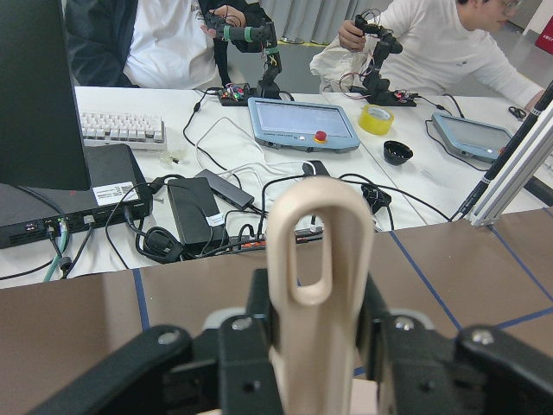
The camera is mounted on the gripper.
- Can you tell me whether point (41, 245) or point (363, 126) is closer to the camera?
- Point (41, 245), it seems.
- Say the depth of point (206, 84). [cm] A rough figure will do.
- Maybe 159 cm.
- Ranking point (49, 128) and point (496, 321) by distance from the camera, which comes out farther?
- I think point (496, 321).
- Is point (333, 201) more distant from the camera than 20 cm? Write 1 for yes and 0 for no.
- 0
